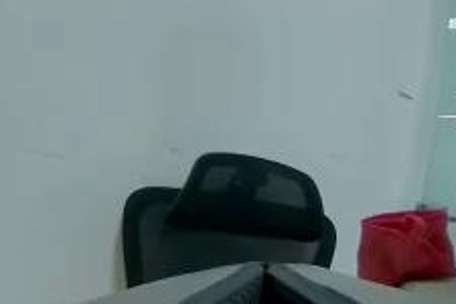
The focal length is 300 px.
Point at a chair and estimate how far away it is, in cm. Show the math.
Position in the image: (221, 228)
Edge pixels: (123, 224), (321, 204)
Apparent size = sqrt((321 - 123)**2 + (224 - 204)**2) = 199 px
Physical size ~ 43.9 cm
Depth = focal length * physical size / apparent size = 300 * 43.9 / 199 = 66.2 cm
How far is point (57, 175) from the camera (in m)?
0.592
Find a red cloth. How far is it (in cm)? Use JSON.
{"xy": [406, 248], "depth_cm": 18.6}
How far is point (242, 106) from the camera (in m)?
0.789
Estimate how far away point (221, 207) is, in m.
0.641
